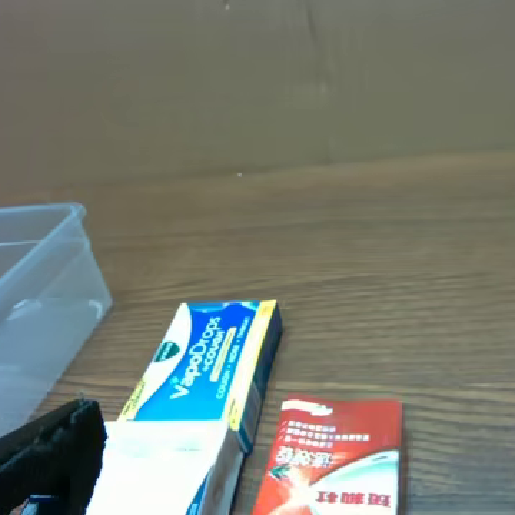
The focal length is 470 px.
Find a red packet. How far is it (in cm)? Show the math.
Location: (336, 462)
Edge pixels: (270, 454), (399, 460)
Apparent size = √((399 - 270)² + (460 - 454)²) = 129 px
Real size ≈ 6.7 cm
Distance from the camera = focal length × real size / apparent size = 470 × 6.7 / 129 = 24.4 cm
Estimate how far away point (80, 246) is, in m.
0.382
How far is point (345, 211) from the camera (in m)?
0.516
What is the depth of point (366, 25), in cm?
53.4
